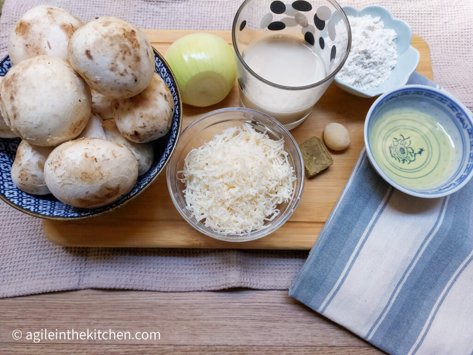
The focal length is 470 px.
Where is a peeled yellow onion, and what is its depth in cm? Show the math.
Position in the image: (202, 68)
Endpoints: (189, 35), (215, 103)
Apparent size = sqrt((215 - 189)**2 + (103 - 35)**2) = 73 px
Real size ~ 6.9 cm
Distance = focal length * real size / apparent size = 470 * 6.9 / 73 = 44.4 cm
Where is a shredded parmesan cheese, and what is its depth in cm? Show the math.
Position in the image: (237, 180)
Endpoints: (188, 209), (287, 153)
Apparent size = sqrt((287 - 188)**2 + (209 - 153)**2) = 114 px
Real size ~ 10.4 cm
Distance = focal length * real size / apparent size = 470 * 10.4 / 114 = 42.9 cm
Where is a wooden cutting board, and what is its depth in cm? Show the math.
Position in the image: (176, 231)
Endpoints: (57, 242), (432, 75)
Apparent size = sqrt((432 - 57)**2 + (242 - 75)**2) = 411 px
Real size ~ 39.3 cm
Distance = focal length * real size / apparent size = 470 * 39.3 / 411 = 44.9 cm
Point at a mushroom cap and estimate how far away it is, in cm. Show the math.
Position in the image: (90, 172)
Endpoints: (44, 175), (137, 169)
Apparent size = sqrt((137 - 44)**2 + (175 - 169)**2) = 93 px
Real size ~ 7.2 cm
Distance = focal length * real size / apparent size = 470 * 7.2 / 93 = 36.4 cm
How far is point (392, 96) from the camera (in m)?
0.449
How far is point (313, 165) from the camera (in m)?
0.449
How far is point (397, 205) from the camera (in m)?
0.447
